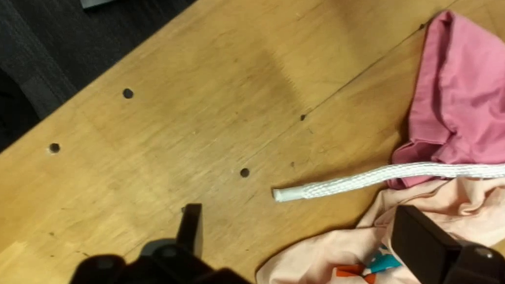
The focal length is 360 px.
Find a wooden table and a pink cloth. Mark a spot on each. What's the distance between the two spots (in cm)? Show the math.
Wooden table: pixel (211, 117), depth ≈ 33.4 cm
Pink cloth: pixel (479, 97), depth ≈ 34.5 cm
Gap across the image ≈ 25.9 cm
Depth gap = 34.5 - 33.4 = 1.1 cm
Total distance = sqrt(gap across the image^2 + depth gap^2) = sqrt(25.9^2 + 1.1^2) = 25.9 cm
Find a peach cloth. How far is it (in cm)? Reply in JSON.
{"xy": [328, 255], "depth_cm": 38.1}
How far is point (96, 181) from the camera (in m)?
0.330
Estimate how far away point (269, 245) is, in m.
0.379
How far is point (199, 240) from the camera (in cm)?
13.5
